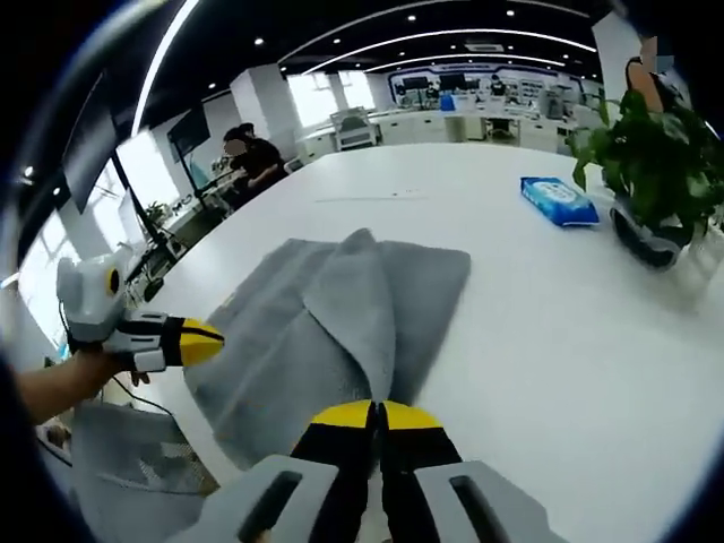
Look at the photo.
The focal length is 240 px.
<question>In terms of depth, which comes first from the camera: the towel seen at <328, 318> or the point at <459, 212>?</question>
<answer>towel seen at <328, 318></answer>
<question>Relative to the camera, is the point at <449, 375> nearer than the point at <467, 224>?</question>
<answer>yes</answer>
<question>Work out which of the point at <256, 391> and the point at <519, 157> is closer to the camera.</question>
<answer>point at <256, 391></answer>
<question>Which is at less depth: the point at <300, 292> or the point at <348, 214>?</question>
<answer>point at <300, 292></answer>
